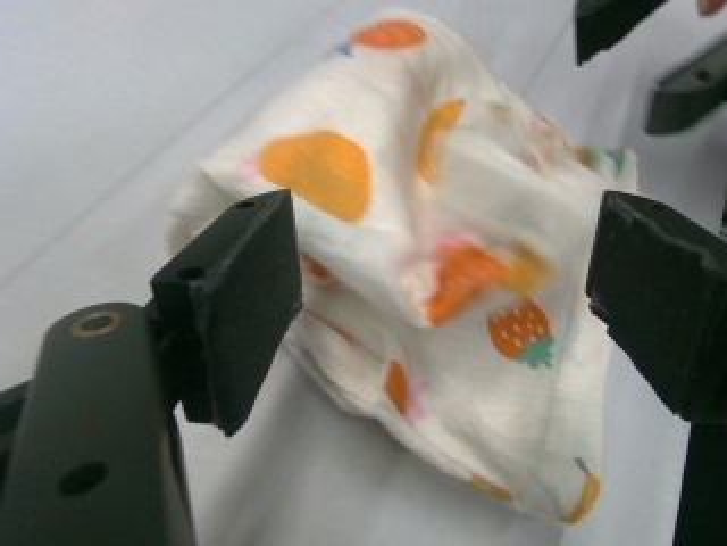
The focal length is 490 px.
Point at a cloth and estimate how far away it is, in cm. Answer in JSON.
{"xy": [446, 337], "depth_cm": 15.2}
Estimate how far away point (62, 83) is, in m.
0.162
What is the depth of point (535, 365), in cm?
15.4
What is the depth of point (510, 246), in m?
0.141
